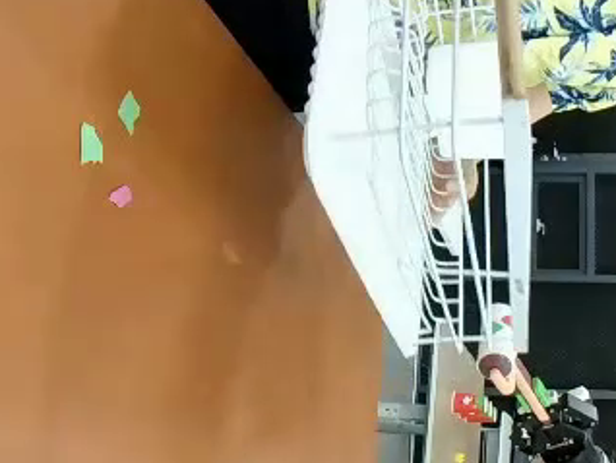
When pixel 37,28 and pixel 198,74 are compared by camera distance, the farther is pixel 198,74.
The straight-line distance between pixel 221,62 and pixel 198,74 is 54 millimeters.
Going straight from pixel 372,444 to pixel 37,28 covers 965 millimeters.
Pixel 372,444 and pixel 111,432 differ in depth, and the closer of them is pixel 111,432.
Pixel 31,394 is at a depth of 443 millimeters.
